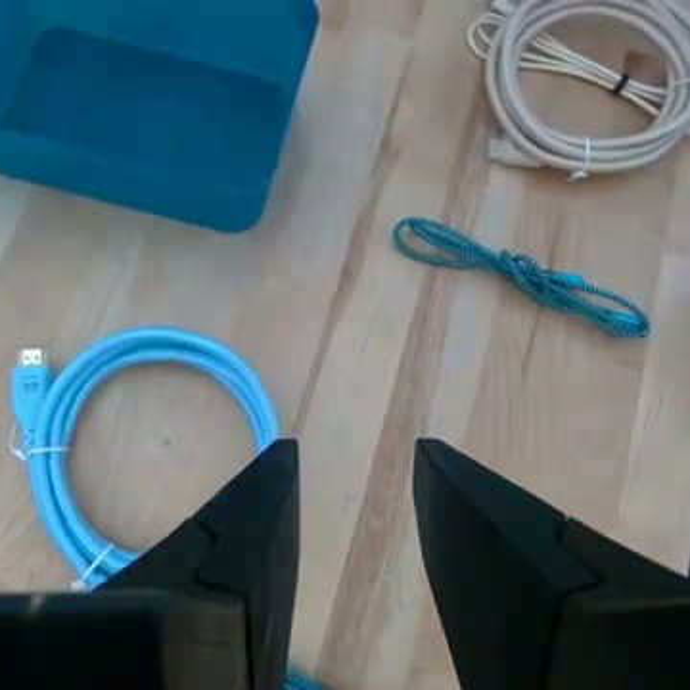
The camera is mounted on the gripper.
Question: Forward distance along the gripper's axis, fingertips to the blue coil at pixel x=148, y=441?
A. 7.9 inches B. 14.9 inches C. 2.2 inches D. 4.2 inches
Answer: A.

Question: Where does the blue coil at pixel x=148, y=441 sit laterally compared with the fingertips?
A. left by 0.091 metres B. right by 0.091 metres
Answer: A.

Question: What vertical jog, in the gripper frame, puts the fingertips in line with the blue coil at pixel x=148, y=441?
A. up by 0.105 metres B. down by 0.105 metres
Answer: B.

